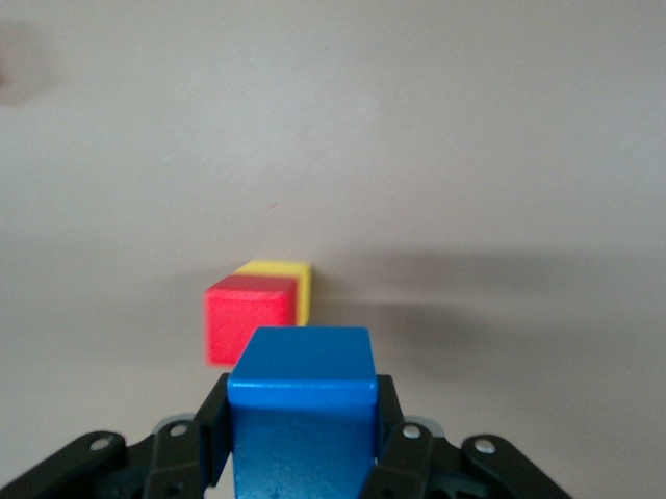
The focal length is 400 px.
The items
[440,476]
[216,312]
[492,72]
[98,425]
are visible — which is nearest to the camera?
[440,476]

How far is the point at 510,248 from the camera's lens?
31.7cm

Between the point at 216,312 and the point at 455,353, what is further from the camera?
the point at 455,353

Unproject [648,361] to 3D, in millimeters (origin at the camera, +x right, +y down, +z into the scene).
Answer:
(253, 89, 322)

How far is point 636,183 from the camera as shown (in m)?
0.30

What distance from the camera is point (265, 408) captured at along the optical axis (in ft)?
0.43

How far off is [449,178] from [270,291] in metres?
0.17

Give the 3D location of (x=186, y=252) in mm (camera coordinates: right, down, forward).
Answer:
(-126, 1, 340)

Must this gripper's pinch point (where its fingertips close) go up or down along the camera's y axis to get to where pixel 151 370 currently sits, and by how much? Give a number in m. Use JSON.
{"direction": "down", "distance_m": 0.048}

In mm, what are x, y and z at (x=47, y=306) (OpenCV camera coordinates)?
(-260, 50, 360)

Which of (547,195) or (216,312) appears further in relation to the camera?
(547,195)

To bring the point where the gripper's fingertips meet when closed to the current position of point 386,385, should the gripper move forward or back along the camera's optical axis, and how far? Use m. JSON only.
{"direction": "back", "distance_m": 0.019}

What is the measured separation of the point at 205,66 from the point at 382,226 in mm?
188

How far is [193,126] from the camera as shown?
322mm

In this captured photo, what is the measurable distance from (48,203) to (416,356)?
341mm

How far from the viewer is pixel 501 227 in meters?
0.32

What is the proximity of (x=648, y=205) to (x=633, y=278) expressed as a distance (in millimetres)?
57

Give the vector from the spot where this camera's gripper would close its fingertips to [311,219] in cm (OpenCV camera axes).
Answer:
(-0.9, -8.5, 16.3)

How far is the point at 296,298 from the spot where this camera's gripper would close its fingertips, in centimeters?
11.4

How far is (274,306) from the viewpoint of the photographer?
0.763 ft

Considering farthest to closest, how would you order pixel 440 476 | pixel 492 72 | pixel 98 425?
pixel 98 425
pixel 492 72
pixel 440 476

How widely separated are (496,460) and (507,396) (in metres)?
0.27

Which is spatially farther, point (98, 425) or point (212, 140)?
point (98, 425)

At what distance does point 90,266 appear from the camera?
350 millimetres

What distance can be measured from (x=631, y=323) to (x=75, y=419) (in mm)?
495

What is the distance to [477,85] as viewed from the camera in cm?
30.0

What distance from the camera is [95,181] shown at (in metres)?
0.34
